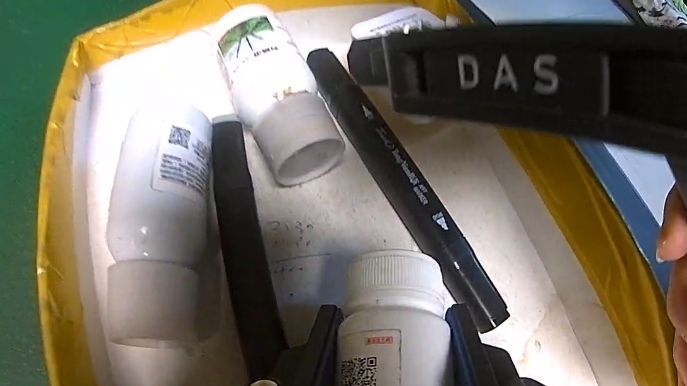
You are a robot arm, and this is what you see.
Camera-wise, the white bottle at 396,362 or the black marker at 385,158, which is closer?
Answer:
white bottle
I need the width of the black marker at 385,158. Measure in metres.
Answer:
0.018
